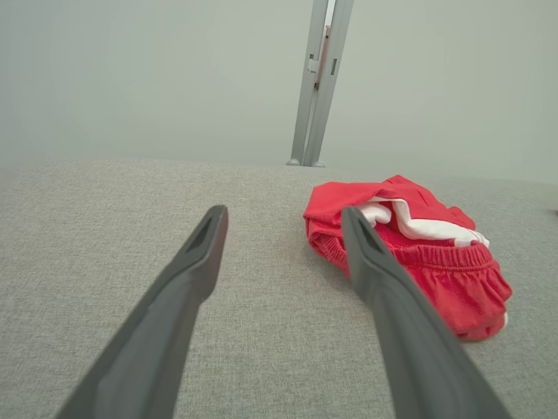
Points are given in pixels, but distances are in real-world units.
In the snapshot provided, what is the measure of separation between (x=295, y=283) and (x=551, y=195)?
545 millimetres

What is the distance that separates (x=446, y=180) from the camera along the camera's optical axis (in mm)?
482

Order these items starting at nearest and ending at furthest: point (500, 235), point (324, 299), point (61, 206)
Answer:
point (324, 299), point (61, 206), point (500, 235)

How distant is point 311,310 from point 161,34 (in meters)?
0.63

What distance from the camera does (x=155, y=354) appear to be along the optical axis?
0.203 ft

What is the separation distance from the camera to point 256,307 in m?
0.23

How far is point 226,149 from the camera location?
737mm

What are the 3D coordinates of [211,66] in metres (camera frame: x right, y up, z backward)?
(-0.150, 0.322, -0.620)

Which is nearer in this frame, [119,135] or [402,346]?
[402,346]

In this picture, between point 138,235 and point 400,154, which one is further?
point 400,154

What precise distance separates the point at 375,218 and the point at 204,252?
0.19 m

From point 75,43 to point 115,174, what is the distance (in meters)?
0.42

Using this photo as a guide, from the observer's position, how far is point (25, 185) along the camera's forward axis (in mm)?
330

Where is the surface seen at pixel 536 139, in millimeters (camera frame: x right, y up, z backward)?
(767, 206, -816)

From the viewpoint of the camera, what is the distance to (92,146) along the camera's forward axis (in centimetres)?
69.0

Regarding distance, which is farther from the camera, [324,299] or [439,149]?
[439,149]

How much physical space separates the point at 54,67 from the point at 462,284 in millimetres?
811

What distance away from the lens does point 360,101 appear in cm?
69.6

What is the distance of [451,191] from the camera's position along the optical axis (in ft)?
1.45

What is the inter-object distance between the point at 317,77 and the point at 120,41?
43.6 cm

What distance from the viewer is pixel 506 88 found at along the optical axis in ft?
2.34

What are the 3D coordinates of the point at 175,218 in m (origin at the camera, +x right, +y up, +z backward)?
(-0.110, -0.009, -0.299)

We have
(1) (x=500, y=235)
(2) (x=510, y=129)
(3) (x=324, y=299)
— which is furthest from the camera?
(2) (x=510, y=129)
